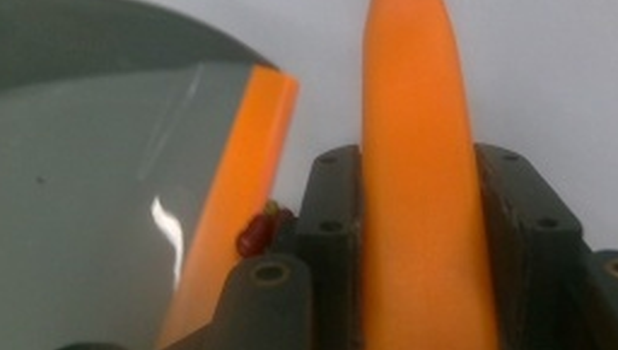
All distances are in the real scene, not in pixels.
Based on this photo, what's the distance between pixel [611, 15] and pixel [331, 331]? A rough figure will do.
0.21 m

Check the photo: how much farther is pixel [269, 47] than pixel [331, 331]? A rough figure will do.
0.13 m

Along the viewing direction, how far away is pixel [611, 15]? A rough figure will do.
0.22 m

how far is it pixel [580, 324] to pixel [76, 126]
A rough figure will do.
0.17 m

depth from camera for pixel [580, 324]
A rough figure will do.
0.06 m

the depth at pixel [131, 341]? A rough figure will do.
0.15 m

Find the depth of pixel [76, 126]. A rough figure will do.
0.19 m

how far is it pixel [269, 47] to pixel [315, 216]
A rough figure will do.
0.14 m

